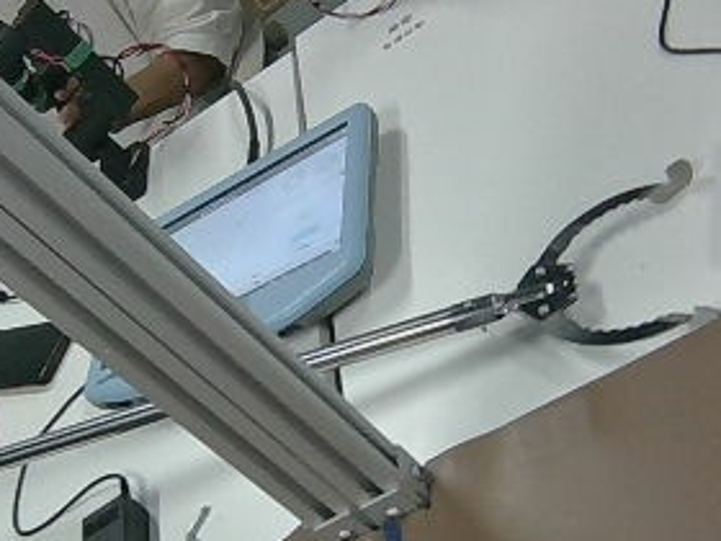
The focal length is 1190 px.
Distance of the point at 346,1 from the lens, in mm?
1230mm.
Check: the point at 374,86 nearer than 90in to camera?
Yes.
